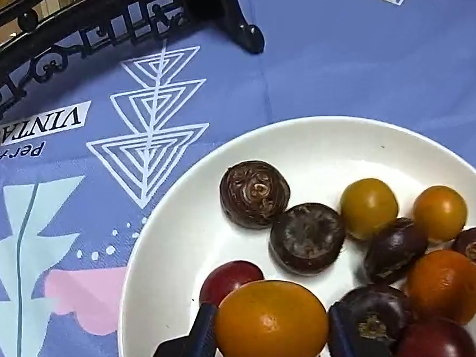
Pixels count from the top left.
the depth move for the dark purple fruit @ (x=308, y=234) to reach the glossy orange fruit @ (x=271, y=328), relative to the camera, is closer
The way the glossy orange fruit @ (x=271, y=328) must go, vertically in the frame, to land at the dark purple fruit @ (x=308, y=234) is up.
